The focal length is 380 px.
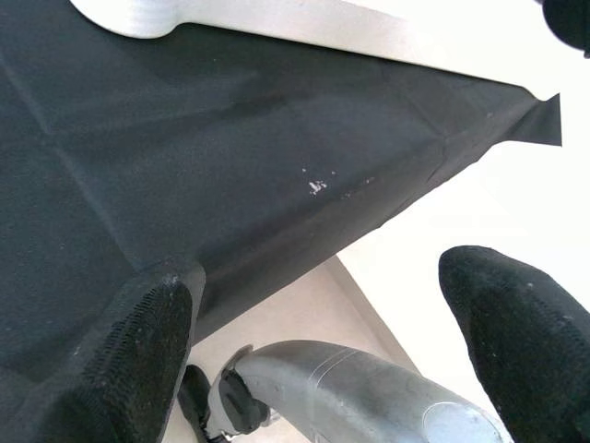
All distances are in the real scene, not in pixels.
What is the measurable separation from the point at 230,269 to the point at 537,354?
0.410 feet

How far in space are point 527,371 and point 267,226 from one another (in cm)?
13.2

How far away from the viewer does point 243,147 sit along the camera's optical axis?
0.665ft

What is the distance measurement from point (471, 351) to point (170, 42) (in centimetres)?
20.6

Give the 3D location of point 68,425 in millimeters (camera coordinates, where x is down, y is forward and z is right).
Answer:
(30, 57, -33)

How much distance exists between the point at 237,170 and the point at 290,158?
38 millimetres

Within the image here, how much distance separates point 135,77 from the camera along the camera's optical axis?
0.185 m

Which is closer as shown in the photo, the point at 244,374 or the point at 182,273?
the point at 182,273

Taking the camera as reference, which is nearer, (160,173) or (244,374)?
(160,173)

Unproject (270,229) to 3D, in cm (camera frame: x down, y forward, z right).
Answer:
(0.3, 18.8, -1.1)

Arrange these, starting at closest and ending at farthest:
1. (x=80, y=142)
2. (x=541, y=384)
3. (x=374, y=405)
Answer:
(x=541, y=384)
(x=80, y=142)
(x=374, y=405)

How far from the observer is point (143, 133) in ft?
0.570

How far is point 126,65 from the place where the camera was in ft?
0.610

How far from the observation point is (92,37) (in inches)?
7.19

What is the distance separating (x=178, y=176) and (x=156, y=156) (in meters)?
0.013

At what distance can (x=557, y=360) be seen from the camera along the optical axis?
0.064m

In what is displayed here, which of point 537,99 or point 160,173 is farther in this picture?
point 537,99

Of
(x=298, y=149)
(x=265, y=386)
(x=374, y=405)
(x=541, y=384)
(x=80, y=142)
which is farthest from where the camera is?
(x=265, y=386)

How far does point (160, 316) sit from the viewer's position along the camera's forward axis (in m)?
0.076

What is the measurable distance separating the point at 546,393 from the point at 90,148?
0.542ft

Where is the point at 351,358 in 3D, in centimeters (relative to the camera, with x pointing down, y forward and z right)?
(13.1, 37.2, 5.8)

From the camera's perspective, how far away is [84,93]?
166mm

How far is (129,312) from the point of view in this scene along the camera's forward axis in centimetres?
7.3
